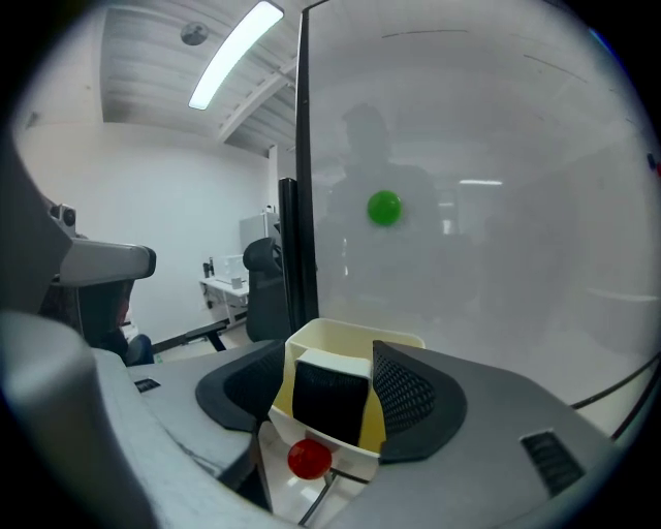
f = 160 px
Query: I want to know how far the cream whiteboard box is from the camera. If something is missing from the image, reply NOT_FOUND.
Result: about 16.4 centimeters
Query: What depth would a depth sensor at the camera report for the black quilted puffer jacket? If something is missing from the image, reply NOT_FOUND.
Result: NOT_FOUND
